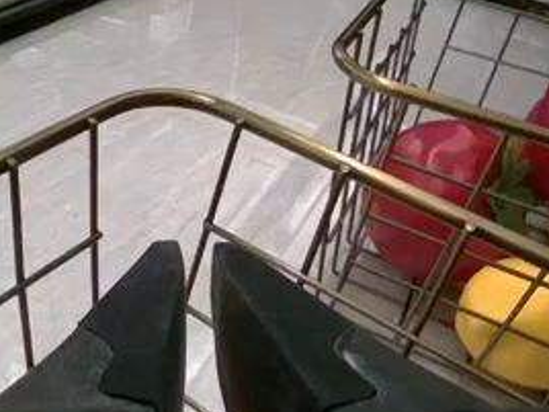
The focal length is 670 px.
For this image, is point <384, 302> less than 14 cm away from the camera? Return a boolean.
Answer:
False
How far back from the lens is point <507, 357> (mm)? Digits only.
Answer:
272
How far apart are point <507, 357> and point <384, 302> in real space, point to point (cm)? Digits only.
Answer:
5.7
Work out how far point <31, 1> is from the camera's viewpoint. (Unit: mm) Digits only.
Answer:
464
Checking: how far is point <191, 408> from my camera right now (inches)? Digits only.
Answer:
9.5
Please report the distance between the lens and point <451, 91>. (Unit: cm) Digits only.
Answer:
50.5
